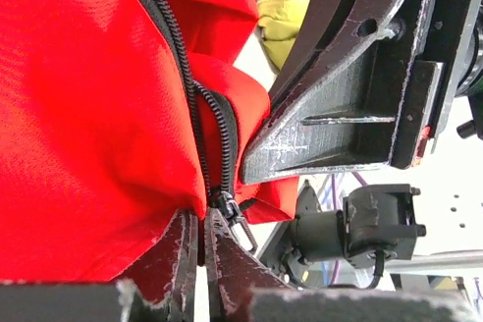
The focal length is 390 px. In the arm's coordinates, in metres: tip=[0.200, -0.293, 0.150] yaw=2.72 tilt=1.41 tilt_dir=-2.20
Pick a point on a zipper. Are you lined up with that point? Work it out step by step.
Zipper: at (219, 196)
Going straight down, the gripper lands at: (201, 217)
Offset right in the picture ≈ -0.004 m
Offset up in the picture ≈ 0.005 m
Picture right, in the arm's axes = (cos(yaw), sin(yaw)) = (cos(2.72), sin(2.72)) = (-0.912, 0.409)
Picture up, in the arm's axes = (-sin(yaw), cos(yaw)) = (-0.409, -0.912)
Move = offset right * picture right + offset up * picture up = -0.004 * (-0.912, 0.409) + 0.005 * (-0.409, -0.912) = (0.002, -0.006) m
New position = tip + move = (0.200, -0.293) + (0.002, -0.006) = (0.202, -0.299) m
Distance to move = sqrt(0.002^2 + (-0.006)^2) = 0.006 m
Lined up (within 0.02 m)? 0.006 < 0.02, so yes
